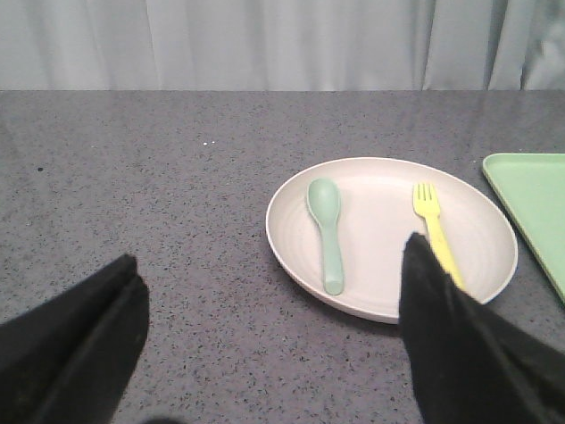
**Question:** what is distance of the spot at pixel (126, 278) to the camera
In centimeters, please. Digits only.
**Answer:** 9.5

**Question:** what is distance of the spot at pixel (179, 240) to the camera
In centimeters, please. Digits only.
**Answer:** 43.8

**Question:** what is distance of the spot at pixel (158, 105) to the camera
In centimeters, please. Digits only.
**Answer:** 69.3

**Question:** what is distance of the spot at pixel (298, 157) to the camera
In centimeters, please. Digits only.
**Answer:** 56.4

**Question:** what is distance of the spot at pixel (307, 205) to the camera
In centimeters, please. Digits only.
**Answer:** 46.8

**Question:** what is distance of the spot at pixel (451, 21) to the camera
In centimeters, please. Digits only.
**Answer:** 65.7

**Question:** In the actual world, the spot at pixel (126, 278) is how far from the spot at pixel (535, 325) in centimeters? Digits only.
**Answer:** 36.0

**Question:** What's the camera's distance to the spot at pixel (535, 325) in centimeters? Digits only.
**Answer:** 35.7

